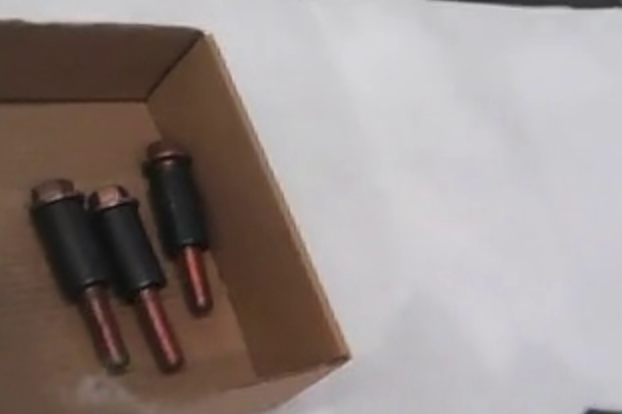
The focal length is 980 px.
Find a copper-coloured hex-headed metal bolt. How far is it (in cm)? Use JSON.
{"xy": [57, 211], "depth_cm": 35.9}
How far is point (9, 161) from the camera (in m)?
0.37
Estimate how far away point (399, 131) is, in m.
0.52
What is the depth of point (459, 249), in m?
0.50
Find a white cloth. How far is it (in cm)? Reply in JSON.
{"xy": [543, 237], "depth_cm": 55.2}
